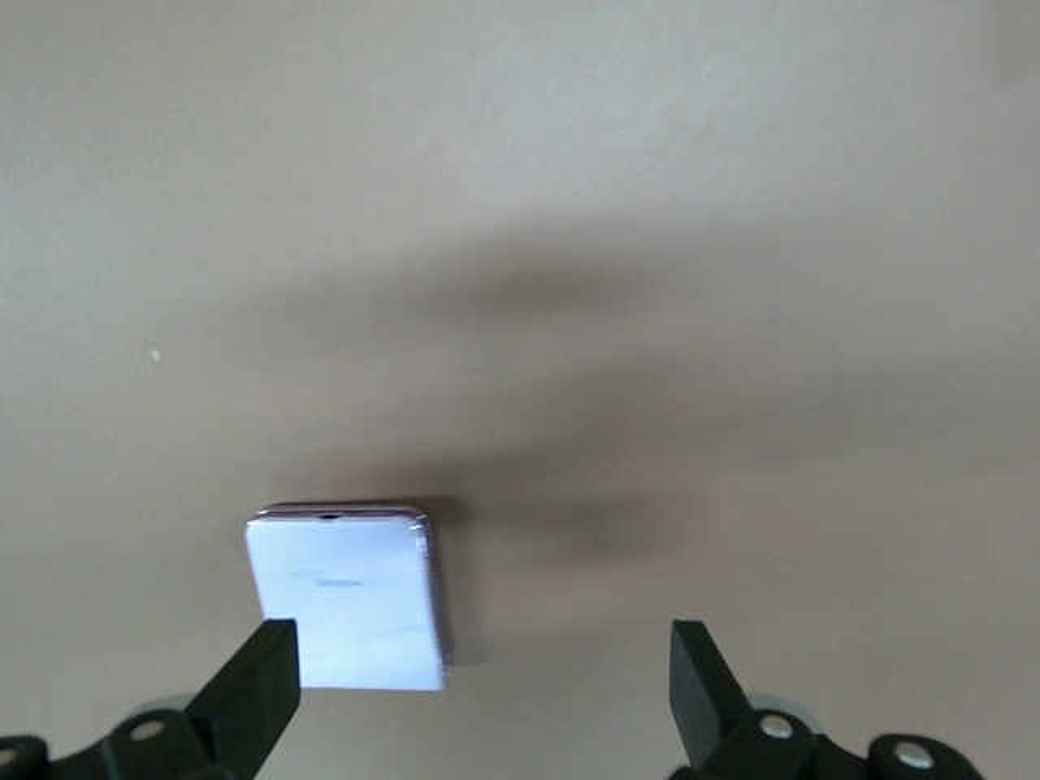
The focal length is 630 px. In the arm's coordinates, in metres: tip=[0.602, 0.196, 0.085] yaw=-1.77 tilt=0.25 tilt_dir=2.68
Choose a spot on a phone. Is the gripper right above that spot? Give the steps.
Phone: at (348, 569)
Going straight down, the gripper lands at: (514, 475)
Offset right in the picture: about -0.068 m
Offset up in the picture: about -0.034 m
Picture right, in the arm's axes = (cos(yaw), sin(yaw)) = (cos(-1.77), sin(-1.77)) = (-0.198, -0.980)
Picture up, in the arm's axes = (-sin(yaw), cos(yaw)) = (0.980, -0.198)
Move = offset right * picture right + offset up * picture up = -0.068 * (-0.198, -0.980) + (-0.034) * (0.980, -0.198) = (-0.020, 0.073) m
New position = tip + move = (0.602, 0.196) + (-0.020, 0.073) = (0.582, 0.269) m
Distance to move = sqrt((-0.020)^2 + 0.073^2) = 0.076 m
Lined up (within 0.02 m)? 0.076 >= 0.02, so no
